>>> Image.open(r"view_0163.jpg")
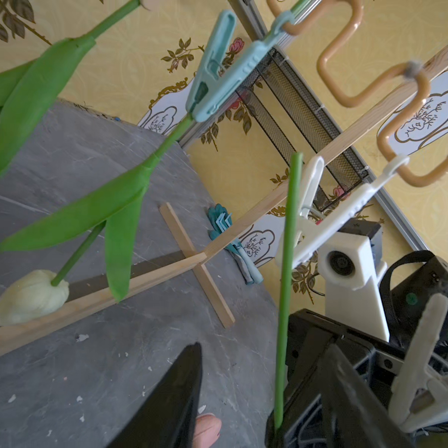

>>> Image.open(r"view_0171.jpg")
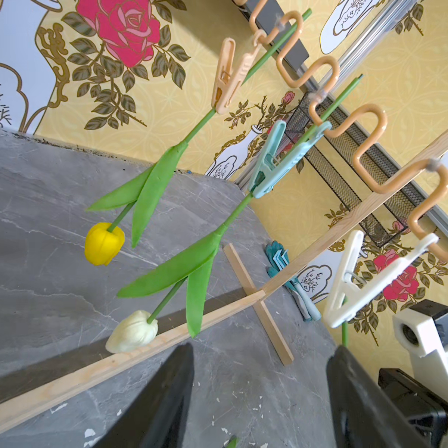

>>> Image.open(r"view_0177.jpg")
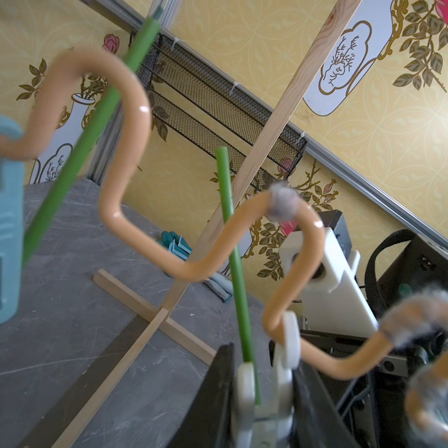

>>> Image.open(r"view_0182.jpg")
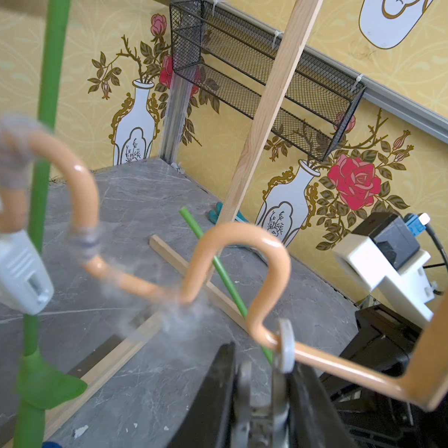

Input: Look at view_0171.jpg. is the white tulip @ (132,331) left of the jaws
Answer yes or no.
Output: yes
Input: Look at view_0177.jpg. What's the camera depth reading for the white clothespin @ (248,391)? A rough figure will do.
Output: approximately 7 cm
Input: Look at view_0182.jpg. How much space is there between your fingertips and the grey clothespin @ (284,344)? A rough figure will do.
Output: approximately 2 cm
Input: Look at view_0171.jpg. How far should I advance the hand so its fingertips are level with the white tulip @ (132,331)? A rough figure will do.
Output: approximately 11 cm
